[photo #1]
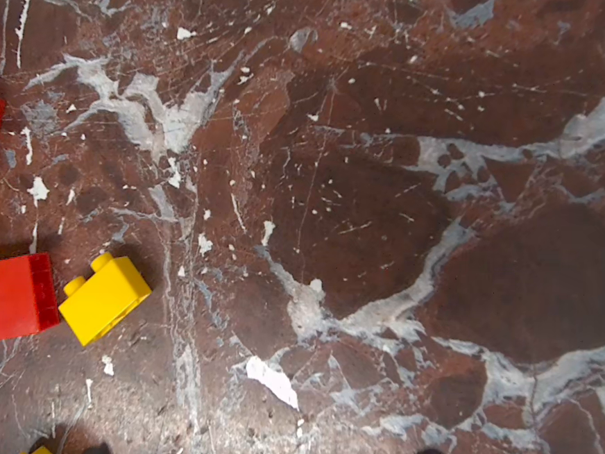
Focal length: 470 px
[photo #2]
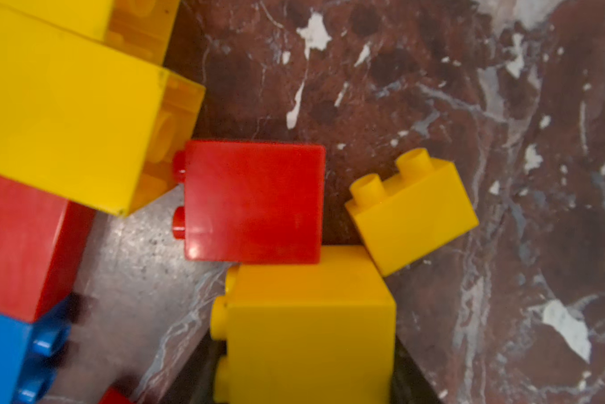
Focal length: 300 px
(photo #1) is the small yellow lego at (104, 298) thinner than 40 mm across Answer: Yes
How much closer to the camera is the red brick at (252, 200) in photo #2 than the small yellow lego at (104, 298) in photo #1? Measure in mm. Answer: 114 mm
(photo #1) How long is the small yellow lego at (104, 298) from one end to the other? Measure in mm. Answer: Roughly 36 mm
